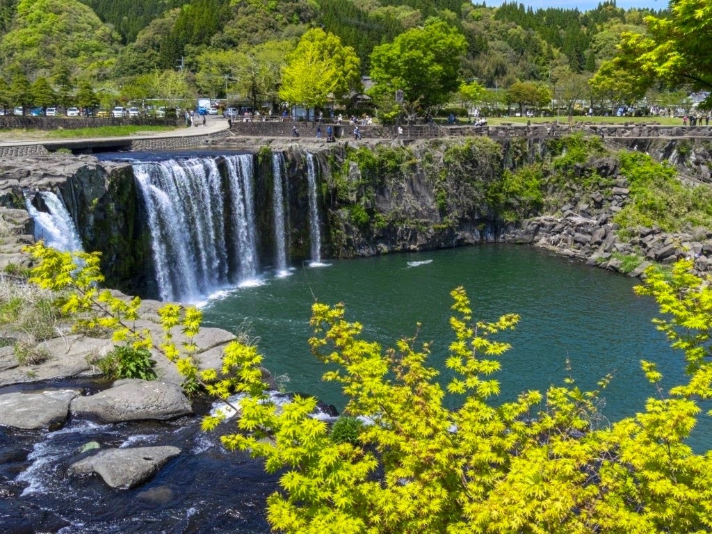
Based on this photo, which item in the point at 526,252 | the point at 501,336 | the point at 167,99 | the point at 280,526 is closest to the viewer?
the point at 280,526

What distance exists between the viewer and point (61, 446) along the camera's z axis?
14.0m

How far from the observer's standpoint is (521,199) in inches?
2051

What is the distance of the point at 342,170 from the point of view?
46250 mm

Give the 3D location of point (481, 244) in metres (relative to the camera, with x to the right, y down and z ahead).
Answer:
(10.52, -1.89, 51.16)

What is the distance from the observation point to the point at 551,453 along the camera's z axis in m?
10.6

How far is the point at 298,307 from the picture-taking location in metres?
34.0

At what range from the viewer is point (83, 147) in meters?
43.6

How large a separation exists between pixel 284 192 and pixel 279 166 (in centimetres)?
186

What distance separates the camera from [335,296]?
35.9 meters

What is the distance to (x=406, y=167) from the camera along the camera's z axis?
1891 inches

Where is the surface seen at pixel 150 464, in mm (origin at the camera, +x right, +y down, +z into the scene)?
(-4515, 4347, 13414)

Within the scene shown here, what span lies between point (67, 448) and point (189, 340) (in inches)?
217

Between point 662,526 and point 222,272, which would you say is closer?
point 662,526

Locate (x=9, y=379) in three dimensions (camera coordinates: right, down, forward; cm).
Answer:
(-938, 304, 1652)

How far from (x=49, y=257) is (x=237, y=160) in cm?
2995

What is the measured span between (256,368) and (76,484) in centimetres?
618

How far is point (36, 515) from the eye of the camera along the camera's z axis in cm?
1171

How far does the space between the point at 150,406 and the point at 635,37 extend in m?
15.5

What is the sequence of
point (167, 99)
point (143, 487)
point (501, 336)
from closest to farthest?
point (143, 487)
point (501, 336)
point (167, 99)

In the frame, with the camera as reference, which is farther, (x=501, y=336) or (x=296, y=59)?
(x=296, y=59)

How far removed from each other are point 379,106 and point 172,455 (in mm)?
59938

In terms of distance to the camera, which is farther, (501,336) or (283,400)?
(501,336)
